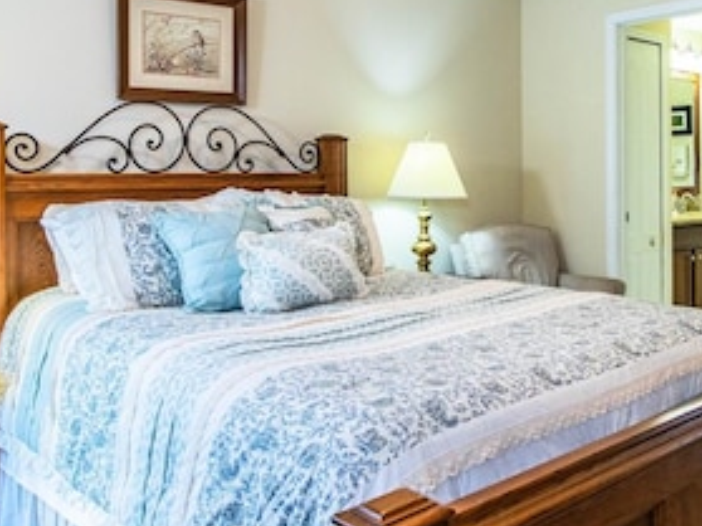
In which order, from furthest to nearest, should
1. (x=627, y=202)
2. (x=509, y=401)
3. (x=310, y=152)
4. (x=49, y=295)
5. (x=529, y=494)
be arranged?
(x=627, y=202) → (x=310, y=152) → (x=49, y=295) → (x=509, y=401) → (x=529, y=494)

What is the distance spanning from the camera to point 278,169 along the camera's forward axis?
378cm

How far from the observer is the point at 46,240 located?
3.03 m

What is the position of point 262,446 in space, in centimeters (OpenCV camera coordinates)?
(-17, 35, 151)

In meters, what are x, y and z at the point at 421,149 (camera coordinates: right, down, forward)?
(0.37, -0.61, 3.97)

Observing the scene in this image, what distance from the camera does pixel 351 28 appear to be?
399 centimetres

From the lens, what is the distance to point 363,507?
1.15 m

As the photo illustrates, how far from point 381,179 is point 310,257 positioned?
1.69 meters

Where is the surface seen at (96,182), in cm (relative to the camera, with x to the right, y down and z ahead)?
(-104, -34, 313)

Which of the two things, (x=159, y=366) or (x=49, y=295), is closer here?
(x=159, y=366)

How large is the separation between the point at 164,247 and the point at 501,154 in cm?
273

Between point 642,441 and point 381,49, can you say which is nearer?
point 642,441

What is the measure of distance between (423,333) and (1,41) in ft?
6.73

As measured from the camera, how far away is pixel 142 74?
328cm

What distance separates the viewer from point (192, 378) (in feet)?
5.91

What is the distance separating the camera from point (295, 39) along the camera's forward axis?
3.78 m

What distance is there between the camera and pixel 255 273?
2.55 meters

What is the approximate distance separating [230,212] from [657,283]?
10.6 ft

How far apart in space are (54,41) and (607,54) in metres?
3.08

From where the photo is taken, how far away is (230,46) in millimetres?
3518

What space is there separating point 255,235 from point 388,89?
186cm

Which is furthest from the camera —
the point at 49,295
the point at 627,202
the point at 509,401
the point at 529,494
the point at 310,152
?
the point at 627,202
